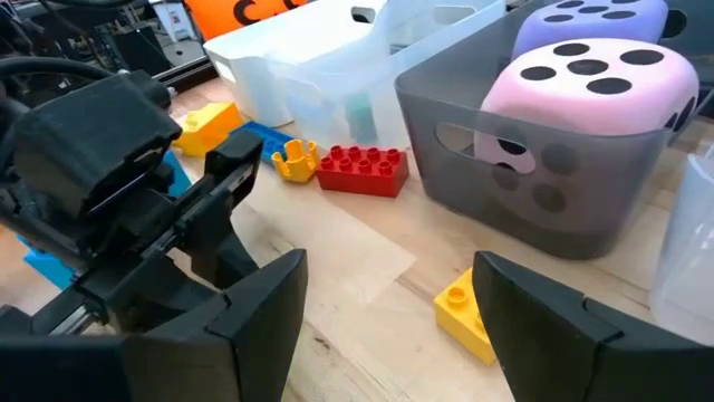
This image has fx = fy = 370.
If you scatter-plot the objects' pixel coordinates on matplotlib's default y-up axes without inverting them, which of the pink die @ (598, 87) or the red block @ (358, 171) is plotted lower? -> the pink die
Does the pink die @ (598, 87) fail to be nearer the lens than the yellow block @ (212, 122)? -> no
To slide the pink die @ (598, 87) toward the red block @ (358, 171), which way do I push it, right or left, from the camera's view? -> left
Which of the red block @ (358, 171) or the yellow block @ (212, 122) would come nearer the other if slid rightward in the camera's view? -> the yellow block
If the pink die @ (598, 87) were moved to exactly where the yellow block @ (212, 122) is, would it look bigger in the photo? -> no
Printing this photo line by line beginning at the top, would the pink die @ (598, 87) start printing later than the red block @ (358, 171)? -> no
